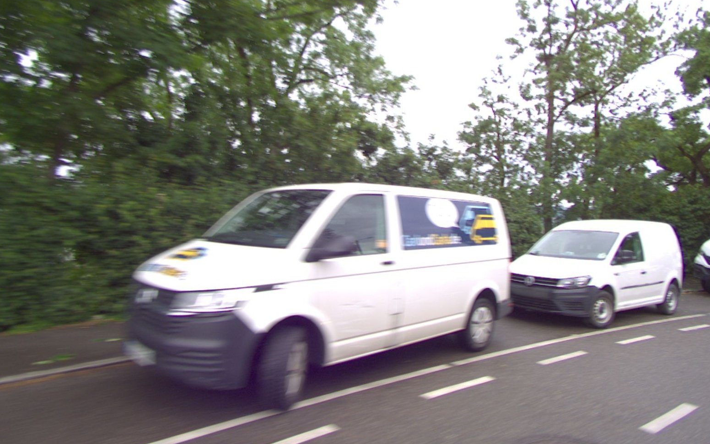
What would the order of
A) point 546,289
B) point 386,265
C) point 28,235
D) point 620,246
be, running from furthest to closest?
point 620,246, point 546,289, point 28,235, point 386,265

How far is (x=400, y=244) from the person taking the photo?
4.67 m

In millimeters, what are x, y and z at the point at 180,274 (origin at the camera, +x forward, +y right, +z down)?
(3562, -1386, 402)

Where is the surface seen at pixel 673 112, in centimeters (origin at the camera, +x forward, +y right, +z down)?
(1876, 1289, -426)

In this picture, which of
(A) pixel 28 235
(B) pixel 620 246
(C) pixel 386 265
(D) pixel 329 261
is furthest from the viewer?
(B) pixel 620 246

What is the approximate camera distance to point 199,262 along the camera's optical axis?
3679mm

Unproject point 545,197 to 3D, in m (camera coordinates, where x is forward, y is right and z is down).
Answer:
(15.04, 6.26, -0.76)

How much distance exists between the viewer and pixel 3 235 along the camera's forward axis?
5.65 meters

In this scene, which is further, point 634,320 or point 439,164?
point 439,164

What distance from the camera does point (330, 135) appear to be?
11.2 metres

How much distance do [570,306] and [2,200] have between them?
825 cm

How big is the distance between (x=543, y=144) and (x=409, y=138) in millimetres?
8291

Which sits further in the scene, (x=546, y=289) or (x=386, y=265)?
(x=546, y=289)

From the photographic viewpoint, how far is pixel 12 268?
5683 mm

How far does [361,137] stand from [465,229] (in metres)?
5.63

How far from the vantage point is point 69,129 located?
7.07m

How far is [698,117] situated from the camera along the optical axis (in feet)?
61.0

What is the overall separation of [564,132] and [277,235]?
17284 millimetres

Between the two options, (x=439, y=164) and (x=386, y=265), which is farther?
(x=439, y=164)

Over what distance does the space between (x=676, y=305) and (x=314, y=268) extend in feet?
28.3

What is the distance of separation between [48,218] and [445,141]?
9.15 meters

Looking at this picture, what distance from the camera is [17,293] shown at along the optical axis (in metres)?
5.85

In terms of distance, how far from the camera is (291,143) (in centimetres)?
1020
